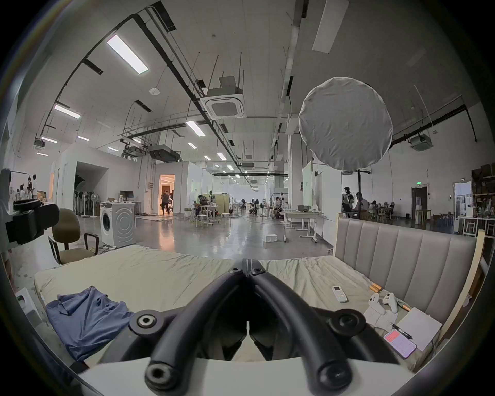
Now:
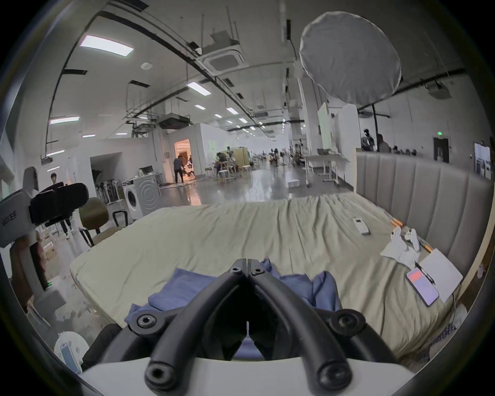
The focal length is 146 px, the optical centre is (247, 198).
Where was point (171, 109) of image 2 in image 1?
[165, 141]
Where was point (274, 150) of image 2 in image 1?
[255, 200]
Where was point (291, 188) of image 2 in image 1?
[268, 243]
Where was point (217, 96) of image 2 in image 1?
[210, 139]
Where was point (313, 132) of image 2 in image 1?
[295, 188]
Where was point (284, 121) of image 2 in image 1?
[268, 173]
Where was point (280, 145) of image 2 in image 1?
[261, 196]
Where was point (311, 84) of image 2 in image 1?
[300, 141]
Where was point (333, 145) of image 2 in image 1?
[313, 202]
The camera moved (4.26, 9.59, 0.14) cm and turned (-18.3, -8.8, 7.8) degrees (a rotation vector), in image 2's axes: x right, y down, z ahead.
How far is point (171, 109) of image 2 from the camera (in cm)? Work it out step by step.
Match in image 1: (165, 141)
Lens distortion: too large to triangulate
Depth ≈ 613.3 cm
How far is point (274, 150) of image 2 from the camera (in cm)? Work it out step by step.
Match in image 1: (255, 200)
Lens distortion: small
Corrected for the turn = (255, 200) rotated by (18.3, 8.8, -7.8) degrees = (276, 149)
Disparity in x = 276 − 274 = 2 px, too small to triangulate
Depth ≈ 722.6 cm
